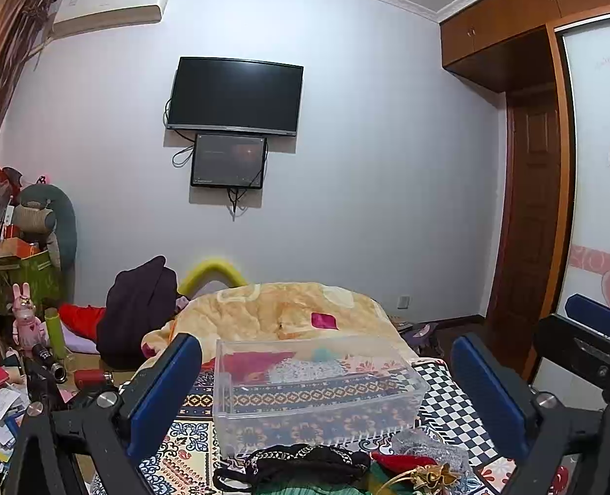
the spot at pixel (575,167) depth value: 37 in
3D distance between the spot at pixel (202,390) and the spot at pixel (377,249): 65 in
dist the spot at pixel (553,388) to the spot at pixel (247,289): 60 in
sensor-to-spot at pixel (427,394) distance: 16 in
